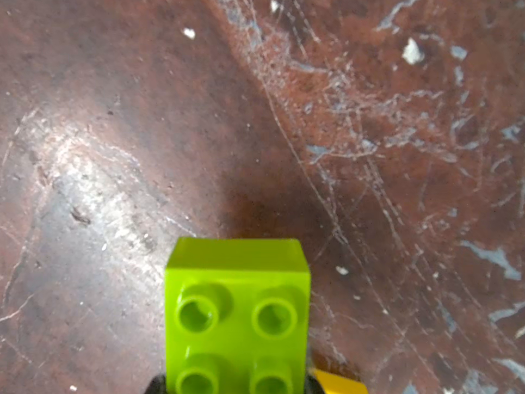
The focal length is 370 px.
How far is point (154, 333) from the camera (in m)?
0.131
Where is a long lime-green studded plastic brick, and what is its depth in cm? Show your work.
Location: (234, 283)
Opposite edges: (166, 372), (304, 372)
Apparent size = 304 - 166 = 138 px
Real size ≈ 3.0 cm
Depth = focal length * real size / apparent size = 370 * 3.0 / 138 = 8.0 cm
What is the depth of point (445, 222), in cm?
11.5
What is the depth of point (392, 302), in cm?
12.2
